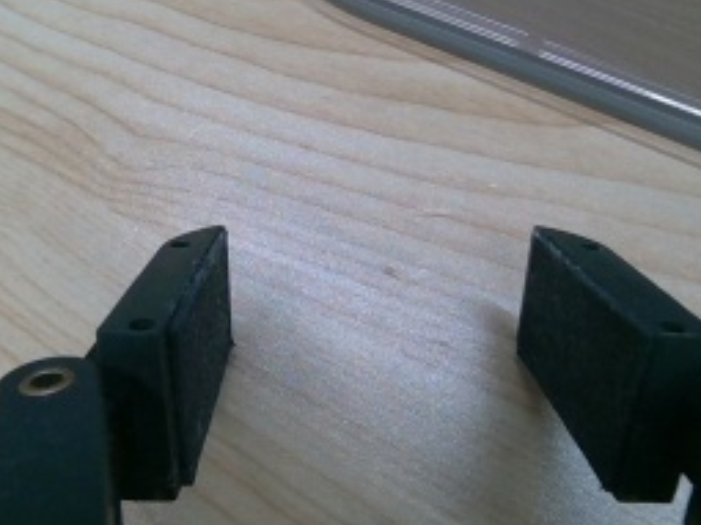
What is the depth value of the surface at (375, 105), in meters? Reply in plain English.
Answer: The surface at (375, 105) is at a depth of 0.135 m.
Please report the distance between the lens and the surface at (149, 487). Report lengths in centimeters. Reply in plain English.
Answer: The surface at (149, 487) appears at a camera distance of 6.9 cm.
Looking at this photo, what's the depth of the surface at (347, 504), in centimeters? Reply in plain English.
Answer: In this image, the depth of the surface at (347, 504) is roughly 9.5 cm.
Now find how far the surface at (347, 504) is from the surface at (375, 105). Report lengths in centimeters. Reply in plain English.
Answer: distance from the surface at (375, 105) to the surface at (347, 504) is roughly 8.4 cm
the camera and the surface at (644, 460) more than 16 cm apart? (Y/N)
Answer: N.
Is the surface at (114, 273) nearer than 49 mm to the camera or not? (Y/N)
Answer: N.
